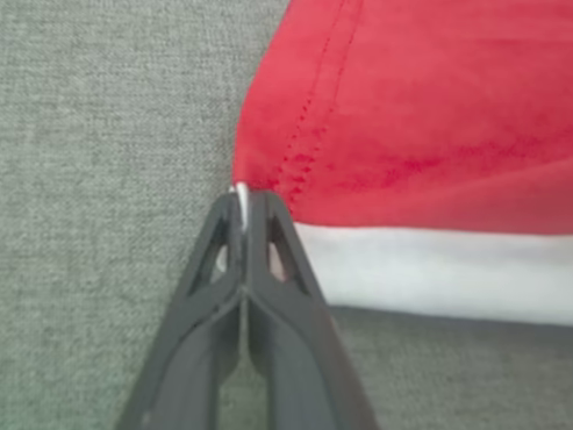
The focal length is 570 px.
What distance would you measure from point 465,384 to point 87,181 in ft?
0.288

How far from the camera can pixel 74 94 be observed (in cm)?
12.7

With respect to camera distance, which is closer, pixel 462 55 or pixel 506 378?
pixel 506 378

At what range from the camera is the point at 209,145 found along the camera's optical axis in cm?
12.8

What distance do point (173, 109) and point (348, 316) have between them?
0.204 feet

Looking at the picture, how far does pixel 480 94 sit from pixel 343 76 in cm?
3.6

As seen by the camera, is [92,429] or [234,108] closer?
[92,429]

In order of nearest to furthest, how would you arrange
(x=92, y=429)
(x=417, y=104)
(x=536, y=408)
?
1. (x=92, y=429)
2. (x=536, y=408)
3. (x=417, y=104)

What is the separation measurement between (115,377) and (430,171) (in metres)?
0.083

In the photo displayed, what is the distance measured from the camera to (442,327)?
0.394 feet

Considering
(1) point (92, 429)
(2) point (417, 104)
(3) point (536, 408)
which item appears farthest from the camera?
(2) point (417, 104)

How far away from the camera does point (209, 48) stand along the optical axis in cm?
14.5

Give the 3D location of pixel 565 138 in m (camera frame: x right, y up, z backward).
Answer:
(0.070, 0.019, -0.145)

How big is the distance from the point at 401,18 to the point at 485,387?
10.1 cm

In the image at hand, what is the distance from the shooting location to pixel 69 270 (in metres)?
0.106

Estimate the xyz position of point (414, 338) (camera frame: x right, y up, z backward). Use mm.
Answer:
(26, -25, -117)

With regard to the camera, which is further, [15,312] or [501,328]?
[501,328]

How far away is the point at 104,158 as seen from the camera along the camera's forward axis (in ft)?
0.394

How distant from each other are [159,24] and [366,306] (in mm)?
90

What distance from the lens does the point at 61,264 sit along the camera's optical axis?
106 mm

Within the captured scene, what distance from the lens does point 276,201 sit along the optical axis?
4.07 inches

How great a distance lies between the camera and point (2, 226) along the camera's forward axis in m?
0.107

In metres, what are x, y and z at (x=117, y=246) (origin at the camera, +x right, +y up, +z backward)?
(-0.034, -0.006, -0.111)
